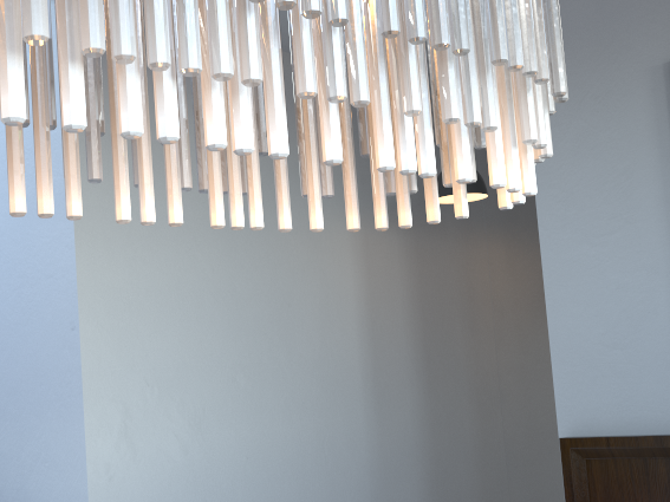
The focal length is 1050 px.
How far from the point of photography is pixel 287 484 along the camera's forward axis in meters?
5.18

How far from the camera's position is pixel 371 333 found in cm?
589

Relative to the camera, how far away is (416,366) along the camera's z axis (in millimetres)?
6190

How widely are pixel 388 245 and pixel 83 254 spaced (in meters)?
2.22

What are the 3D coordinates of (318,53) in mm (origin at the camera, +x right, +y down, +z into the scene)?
(-11, -123, 658)

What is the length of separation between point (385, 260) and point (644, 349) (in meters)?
1.94

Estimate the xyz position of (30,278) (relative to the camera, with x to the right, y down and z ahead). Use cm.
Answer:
(-134, 12, 454)

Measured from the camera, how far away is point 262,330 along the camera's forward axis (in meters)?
5.19

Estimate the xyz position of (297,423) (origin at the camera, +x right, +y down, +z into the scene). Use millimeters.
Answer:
(-193, 877, 5295)

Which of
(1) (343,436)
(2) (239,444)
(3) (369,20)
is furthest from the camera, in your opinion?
(1) (343,436)

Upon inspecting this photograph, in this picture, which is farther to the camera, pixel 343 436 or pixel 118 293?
pixel 343 436

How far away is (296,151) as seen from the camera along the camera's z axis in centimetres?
558

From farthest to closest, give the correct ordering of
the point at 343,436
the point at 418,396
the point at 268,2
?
the point at 418,396, the point at 343,436, the point at 268,2

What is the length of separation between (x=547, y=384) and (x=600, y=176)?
3080 millimetres

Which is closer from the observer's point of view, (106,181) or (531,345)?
(106,181)

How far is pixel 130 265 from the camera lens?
15.0 ft

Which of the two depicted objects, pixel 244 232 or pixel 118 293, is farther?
pixel 244 232

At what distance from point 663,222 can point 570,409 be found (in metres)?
0.91

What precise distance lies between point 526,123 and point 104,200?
3.89 meters

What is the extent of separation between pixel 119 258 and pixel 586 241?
2.05 meters

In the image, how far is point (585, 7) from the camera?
473 cm

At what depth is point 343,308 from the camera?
572 centimetres

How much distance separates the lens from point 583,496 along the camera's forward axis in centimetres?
456
